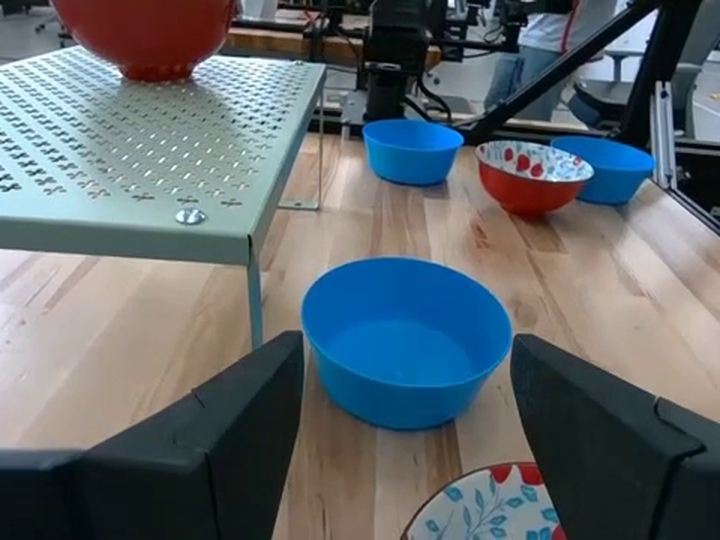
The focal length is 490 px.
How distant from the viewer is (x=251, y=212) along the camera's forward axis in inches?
7.20

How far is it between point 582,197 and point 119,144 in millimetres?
521

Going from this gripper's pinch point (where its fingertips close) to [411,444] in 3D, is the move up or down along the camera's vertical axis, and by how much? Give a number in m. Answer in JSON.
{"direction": "down", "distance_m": 0.077}

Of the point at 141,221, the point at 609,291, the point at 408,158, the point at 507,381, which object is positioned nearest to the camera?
the point at 141,221

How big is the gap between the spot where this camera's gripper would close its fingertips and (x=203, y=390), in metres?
0.050

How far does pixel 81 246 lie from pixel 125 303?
20.4 cm

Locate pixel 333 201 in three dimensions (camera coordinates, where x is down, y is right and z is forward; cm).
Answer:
(-7.6, -2.9, 54.3)

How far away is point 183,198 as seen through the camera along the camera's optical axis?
18.8cm

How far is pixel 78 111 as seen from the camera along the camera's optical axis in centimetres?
27.5

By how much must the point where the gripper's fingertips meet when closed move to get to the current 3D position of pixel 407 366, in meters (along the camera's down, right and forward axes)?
(0.042, 0.017, 0.200)

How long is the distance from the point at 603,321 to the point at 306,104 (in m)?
0.281

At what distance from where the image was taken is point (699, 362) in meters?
0.345

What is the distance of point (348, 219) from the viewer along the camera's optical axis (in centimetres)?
50.9

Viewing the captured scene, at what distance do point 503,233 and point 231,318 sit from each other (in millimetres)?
298

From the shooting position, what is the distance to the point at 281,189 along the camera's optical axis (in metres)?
0.225

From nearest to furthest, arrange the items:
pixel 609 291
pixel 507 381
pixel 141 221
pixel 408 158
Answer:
pixel 141 221 < pixel 507 381 < pixel 609 291 < pixel 408 158

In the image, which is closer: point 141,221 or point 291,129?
point 141,221

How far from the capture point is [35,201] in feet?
0.579

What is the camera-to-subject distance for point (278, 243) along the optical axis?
45.2 cm

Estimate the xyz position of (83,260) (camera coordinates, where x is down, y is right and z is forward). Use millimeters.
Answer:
(-8, -225, 398)

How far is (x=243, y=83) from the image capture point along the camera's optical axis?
14.49 inches

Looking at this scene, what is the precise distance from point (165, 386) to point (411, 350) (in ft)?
0.505

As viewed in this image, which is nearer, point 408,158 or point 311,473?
point 311,473

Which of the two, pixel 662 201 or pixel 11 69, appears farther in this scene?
pixel 662 201

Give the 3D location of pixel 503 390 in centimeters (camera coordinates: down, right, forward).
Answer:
(7.7, 9.1, 30.5)

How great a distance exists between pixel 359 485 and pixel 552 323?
20.9 cm

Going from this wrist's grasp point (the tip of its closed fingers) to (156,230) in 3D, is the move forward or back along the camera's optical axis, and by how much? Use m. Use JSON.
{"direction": "forward", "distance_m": 0.058}
